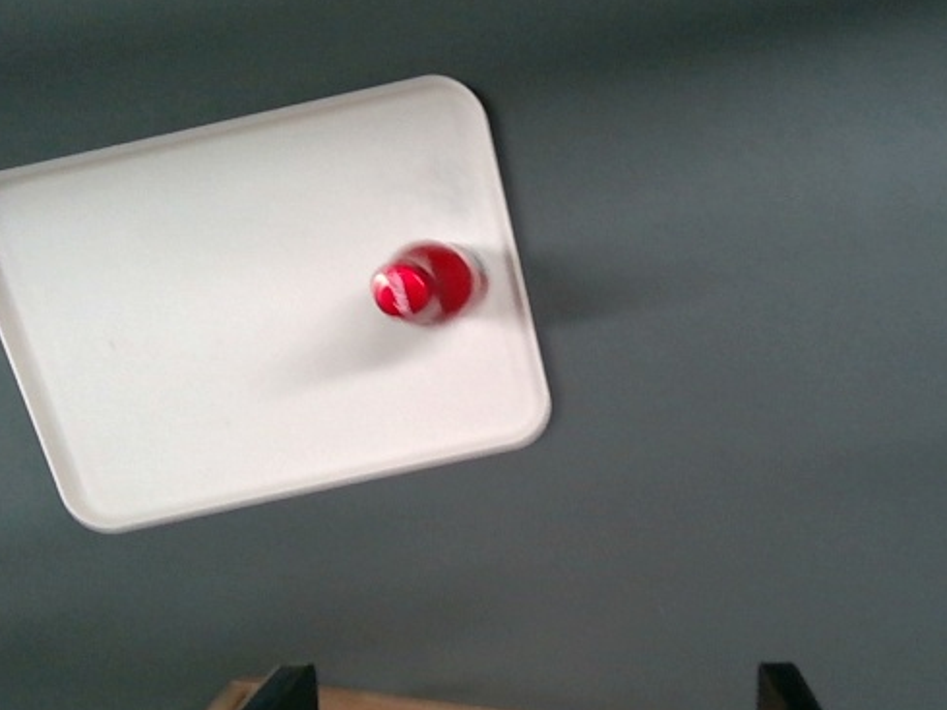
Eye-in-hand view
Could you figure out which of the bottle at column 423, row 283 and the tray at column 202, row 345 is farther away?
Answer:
My answer is the tray.
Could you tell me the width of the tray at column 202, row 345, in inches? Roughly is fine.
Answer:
Looks like 11 inches.
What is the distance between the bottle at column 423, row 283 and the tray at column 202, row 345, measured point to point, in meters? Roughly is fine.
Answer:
Somewhere around 0.27 meters.
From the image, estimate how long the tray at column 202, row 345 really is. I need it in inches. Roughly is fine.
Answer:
close to 15 inches
